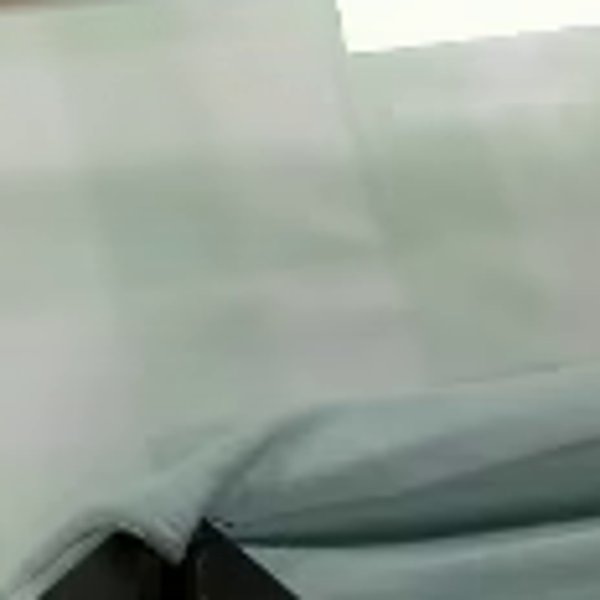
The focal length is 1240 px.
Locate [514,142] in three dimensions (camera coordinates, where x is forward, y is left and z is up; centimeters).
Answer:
(36.6, -6.1, 4.5)

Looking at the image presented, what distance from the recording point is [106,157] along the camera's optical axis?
1.133ft

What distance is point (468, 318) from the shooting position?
1.131 feet

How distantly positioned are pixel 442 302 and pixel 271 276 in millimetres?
48

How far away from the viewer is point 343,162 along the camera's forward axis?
0.354 m

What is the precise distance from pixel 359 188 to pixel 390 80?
0.038 meters

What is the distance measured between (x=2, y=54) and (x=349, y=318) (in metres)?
0.125

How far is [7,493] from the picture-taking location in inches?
11.99

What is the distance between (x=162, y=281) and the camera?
331mm

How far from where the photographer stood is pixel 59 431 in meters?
0.309

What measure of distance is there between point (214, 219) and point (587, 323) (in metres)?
0.106

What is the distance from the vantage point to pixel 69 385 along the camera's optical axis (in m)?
0.314

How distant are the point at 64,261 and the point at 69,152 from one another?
3.4 cm

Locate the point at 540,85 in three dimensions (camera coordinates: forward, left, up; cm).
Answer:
(37.6, -7.0, 6.3)

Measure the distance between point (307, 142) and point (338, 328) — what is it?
0.059 meters

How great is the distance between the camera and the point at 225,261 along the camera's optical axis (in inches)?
13.25

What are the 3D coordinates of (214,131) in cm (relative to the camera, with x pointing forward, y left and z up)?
(35.4, 2.4, 4.8)

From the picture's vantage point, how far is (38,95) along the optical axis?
0.350 m
